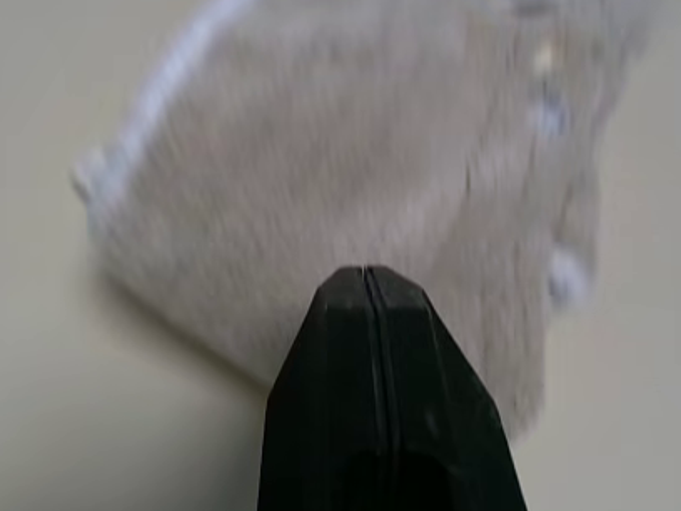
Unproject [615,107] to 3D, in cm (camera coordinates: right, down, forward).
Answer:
(10.3, -5.5, 25.0)

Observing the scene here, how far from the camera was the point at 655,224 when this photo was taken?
22.2 centimetres

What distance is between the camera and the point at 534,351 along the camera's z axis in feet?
0.531

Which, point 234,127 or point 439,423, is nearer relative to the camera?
point 439,423

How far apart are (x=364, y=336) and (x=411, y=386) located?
11mm

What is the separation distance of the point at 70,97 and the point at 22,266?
7.5 cm

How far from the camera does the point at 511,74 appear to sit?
17.9 centimetres

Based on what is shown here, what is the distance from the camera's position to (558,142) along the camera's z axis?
0.178 meters

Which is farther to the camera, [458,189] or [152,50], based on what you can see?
[152,50]

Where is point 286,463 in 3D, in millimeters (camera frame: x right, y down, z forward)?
(-6, 25, 78)

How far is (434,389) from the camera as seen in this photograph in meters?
0.082

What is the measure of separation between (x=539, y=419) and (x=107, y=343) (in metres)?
0.122

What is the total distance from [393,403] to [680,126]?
21.6 centimetres

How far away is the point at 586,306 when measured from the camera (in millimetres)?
204

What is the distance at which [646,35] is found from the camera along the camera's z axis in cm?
27.5

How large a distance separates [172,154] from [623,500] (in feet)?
0.462

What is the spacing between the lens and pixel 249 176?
0.479 feet

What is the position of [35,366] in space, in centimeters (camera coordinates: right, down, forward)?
(-8.6, 3.2, 18.2)

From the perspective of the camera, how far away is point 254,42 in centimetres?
14.9

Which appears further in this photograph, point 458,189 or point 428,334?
point 458,189

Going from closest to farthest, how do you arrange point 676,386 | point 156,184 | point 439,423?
1. point 439,423
2. point 156,184
3. point 676,386

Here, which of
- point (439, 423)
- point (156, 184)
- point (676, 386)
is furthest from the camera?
point (676, 386)

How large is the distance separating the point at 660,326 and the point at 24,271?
193 millimetres
